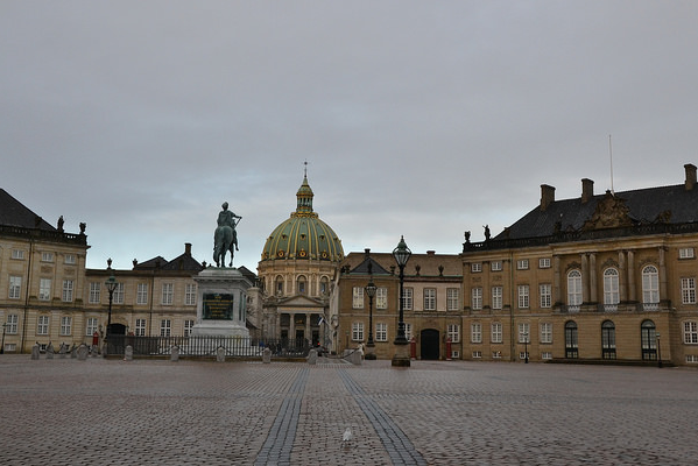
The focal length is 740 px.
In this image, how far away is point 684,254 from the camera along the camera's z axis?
195 ft

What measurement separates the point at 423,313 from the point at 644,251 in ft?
79.5

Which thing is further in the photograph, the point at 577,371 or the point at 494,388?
the point at 577,371

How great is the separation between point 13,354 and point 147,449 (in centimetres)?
5520

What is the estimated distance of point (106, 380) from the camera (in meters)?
21.8

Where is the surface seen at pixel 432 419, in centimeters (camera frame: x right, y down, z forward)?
(142, 316, 1259)

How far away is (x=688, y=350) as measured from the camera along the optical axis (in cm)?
5839

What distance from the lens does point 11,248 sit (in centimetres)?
6917

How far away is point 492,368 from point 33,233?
48.5 m

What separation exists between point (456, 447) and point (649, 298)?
185 feet

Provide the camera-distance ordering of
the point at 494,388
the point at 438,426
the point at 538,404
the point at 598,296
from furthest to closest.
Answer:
the point at 598,296
the point at 494,388
the point at 538,404
the point at 438,426

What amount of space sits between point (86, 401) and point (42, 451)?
6427mm

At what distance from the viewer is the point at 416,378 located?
86.6 ft

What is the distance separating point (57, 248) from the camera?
238 ft

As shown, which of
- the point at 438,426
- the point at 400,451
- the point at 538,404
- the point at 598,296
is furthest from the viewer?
the point at 598,296

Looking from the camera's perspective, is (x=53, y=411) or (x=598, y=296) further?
(x=598, y=296)

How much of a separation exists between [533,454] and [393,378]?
17.2 m

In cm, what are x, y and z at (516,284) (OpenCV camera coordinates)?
(1570, 486, 6984)

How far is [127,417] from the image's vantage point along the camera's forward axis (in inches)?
482

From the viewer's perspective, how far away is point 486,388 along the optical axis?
21.4 metres

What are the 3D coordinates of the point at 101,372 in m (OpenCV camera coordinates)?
(-8.79, 4.95, 26.43)

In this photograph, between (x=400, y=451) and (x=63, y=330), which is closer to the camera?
(x=400, y=451)

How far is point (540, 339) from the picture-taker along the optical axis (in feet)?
220
